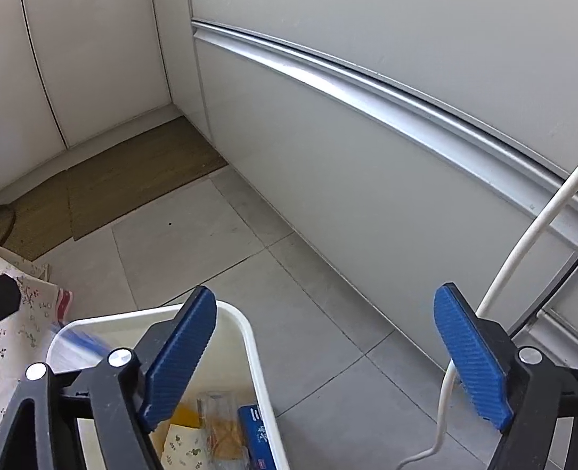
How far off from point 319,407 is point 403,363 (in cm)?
15.4

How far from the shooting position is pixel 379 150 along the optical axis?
0.978 feet

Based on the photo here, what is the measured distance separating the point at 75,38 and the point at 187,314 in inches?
40.29

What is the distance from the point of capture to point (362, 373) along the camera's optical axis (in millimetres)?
489

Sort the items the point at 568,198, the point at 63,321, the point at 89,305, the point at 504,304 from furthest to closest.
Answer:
1. the point at 89,305
2. the point at 63,321
3. the point at 504,304
4. the point at 568,198

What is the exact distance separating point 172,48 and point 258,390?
861mm

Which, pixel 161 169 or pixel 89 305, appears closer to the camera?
pixel 89 305

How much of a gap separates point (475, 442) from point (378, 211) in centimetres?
40.2

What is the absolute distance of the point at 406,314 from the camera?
40.4 centimetres

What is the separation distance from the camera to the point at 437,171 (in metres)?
0.248

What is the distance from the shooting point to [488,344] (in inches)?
2.93

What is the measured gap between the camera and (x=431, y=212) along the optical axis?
0.914 feet

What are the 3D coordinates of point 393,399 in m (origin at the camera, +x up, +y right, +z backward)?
(-0.263, 0.155, -0.452)

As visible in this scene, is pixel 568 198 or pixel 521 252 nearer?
pixel 568 198

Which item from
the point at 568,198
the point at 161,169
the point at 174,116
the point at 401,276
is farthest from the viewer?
the point at 174,116

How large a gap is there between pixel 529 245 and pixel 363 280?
0.337 m

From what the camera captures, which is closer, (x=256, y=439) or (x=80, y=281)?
(x=256, y=439)

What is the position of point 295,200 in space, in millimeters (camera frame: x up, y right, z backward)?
(55, 10, -527)

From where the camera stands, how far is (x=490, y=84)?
170mm

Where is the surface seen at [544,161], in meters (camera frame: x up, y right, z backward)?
(0.044, 0.162, -0.159)

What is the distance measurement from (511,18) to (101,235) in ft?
2.852

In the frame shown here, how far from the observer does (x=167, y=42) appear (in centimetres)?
78.2

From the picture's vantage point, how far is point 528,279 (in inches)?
8.33
